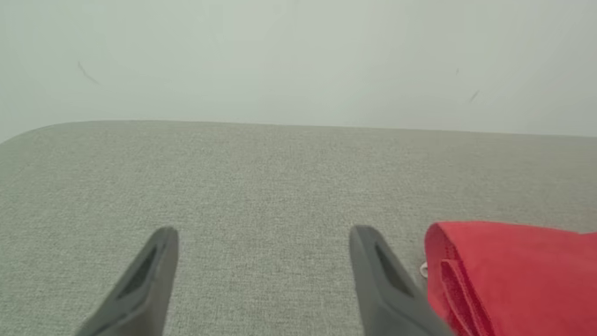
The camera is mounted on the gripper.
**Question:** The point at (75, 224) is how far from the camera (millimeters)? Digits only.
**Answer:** 297

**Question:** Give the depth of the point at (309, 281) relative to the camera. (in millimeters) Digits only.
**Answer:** 254

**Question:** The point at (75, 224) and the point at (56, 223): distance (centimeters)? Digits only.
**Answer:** 1.6

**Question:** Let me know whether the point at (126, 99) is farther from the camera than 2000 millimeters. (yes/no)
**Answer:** No

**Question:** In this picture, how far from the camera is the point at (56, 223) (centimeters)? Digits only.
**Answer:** 29.9

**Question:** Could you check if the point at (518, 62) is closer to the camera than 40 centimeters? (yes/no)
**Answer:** No

